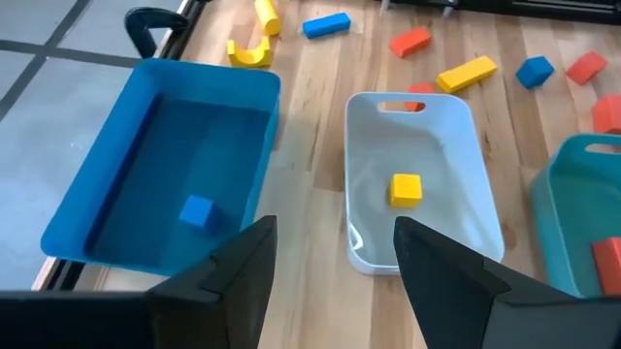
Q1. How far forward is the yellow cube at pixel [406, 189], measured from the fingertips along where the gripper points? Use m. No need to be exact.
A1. Approx. 0.23 m

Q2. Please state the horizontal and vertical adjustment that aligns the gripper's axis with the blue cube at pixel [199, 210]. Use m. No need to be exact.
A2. Left: 0.13 m and down: 0.10 m

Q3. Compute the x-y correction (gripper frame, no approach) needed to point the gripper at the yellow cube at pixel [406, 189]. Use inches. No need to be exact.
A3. Right: 4 in and down: 3 in

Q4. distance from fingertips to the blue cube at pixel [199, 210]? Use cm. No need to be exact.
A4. Approx. 27 cm

